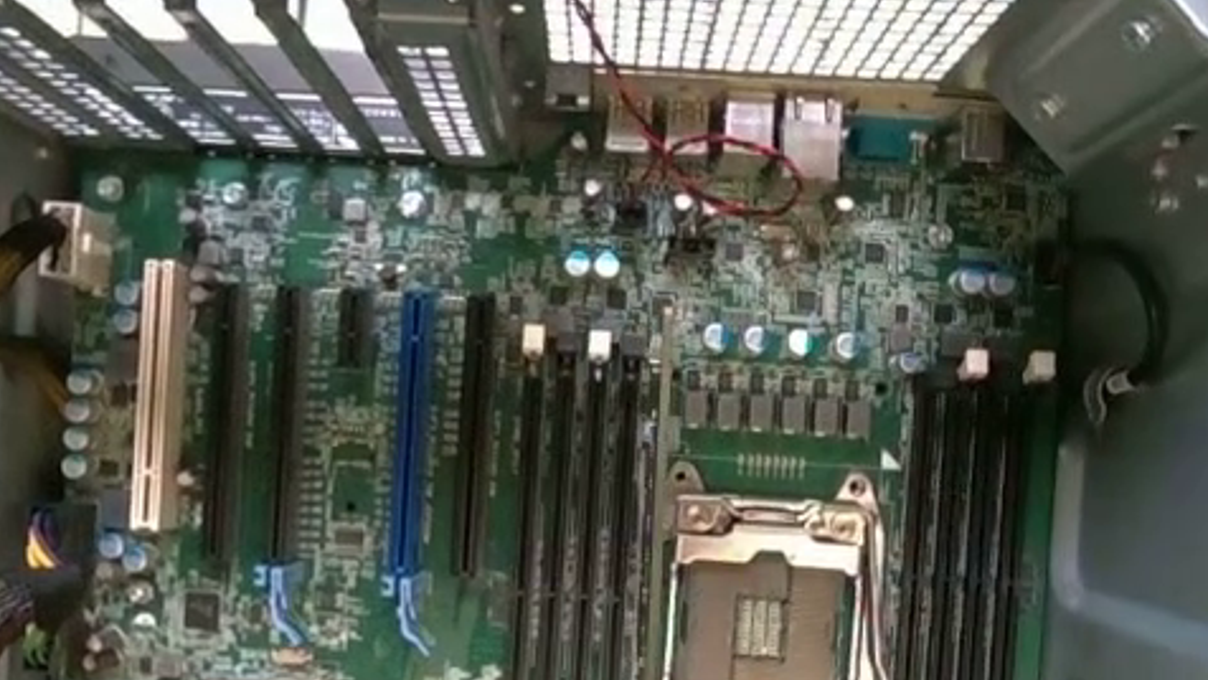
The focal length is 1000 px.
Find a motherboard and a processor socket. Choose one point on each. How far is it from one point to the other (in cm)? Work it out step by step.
Motherboard: pixel (468, 470), depth ≈ 31.8 cm
Processor socket: pixel (767, 615), depth ≈ 32.1 cm
Gap in the image plane ≈ 10.6 cm
Depth gap = 32.1 - 31.8 = 0.3 cm
Straight-line distance = sqrt(gap in the image plane^2 + depth gap^2) = sqrt(10.6^2 + 0.3^2) = 10.6 cm
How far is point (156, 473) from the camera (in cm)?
31.4
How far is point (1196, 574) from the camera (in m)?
0.24
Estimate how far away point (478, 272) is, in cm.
32.5
